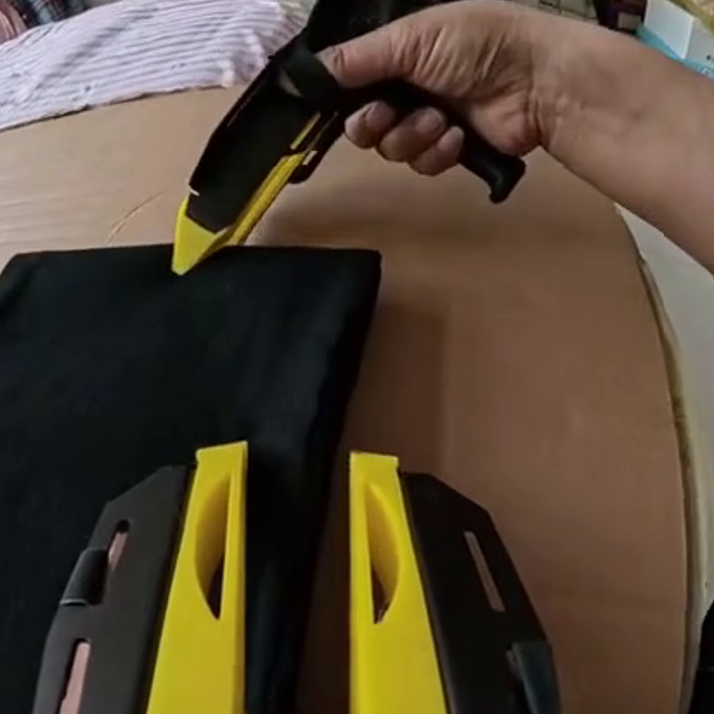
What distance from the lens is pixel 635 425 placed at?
0.283 m

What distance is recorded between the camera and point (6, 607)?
0.182 m

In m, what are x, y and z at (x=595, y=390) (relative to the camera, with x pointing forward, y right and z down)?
(0.298, 0.153, 0.016)

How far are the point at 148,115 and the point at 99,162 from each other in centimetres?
10.4

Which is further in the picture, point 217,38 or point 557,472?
point 217,38

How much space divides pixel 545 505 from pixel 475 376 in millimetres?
88

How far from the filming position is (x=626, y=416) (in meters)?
0.287

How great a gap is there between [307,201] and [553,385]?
0.243 m

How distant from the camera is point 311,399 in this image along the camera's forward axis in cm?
25.3

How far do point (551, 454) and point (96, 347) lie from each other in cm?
29.0

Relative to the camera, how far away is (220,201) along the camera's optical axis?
31.1 centimetres

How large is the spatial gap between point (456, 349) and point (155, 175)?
1.125 ft

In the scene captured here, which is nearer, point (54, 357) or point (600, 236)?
point (54, 357)

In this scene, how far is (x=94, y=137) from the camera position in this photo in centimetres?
52.8

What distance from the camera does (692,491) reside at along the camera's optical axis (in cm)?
25.9

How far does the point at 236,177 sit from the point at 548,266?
230 millimetres

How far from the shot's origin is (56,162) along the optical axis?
507mm

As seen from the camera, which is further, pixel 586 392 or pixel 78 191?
pixel 78 191

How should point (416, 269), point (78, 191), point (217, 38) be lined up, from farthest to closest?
1. point (217, 38)
2. point (78, 191)
3. point (416, 269)

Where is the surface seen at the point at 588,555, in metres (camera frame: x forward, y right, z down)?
(0.236, 0.129, 0.100)

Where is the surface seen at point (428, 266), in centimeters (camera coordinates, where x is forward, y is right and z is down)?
(35.7, 5.3, -6.6)

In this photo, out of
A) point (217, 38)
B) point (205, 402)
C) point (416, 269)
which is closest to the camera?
point (205, 402)

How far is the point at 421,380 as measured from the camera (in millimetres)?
299
